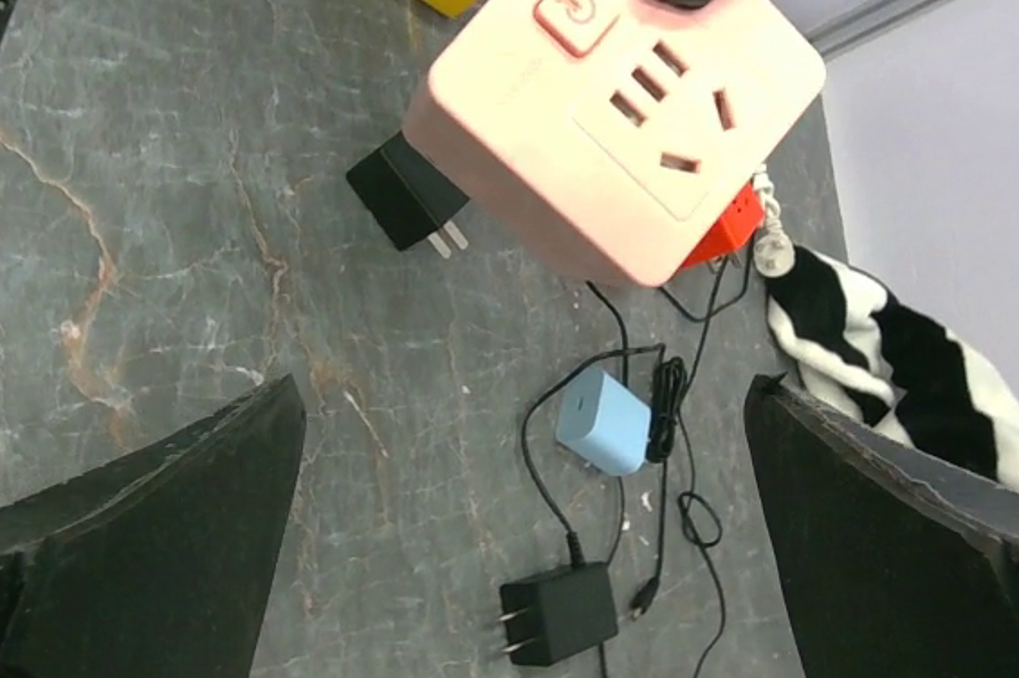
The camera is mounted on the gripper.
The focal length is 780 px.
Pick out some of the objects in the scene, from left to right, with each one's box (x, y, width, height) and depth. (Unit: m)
black power adapter: [346, 133, 123, 125], 0.340 m
black power adapter: [500, 563, 119, 104], 0.333 m
light blue cube: [555, 366, 96, 110], 0.392 m
black cable: [629, 270, 96, 350], 0.467 m
orange object: [678, 184, 87, 88], 0.493 m
white cable: [752, 164, 43, 114], 0.613 m

